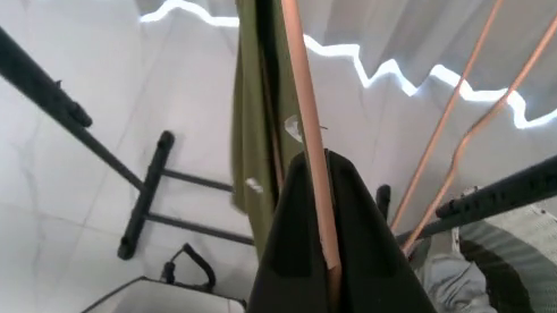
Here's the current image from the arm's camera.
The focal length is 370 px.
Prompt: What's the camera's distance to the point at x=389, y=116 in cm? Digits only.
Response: 126

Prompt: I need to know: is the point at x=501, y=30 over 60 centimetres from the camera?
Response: Yes.

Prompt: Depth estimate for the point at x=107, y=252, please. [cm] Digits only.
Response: 107

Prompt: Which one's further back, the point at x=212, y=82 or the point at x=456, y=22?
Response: point at x=212, y=82

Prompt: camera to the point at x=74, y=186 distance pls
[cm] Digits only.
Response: 113

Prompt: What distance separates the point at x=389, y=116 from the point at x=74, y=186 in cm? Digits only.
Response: 105

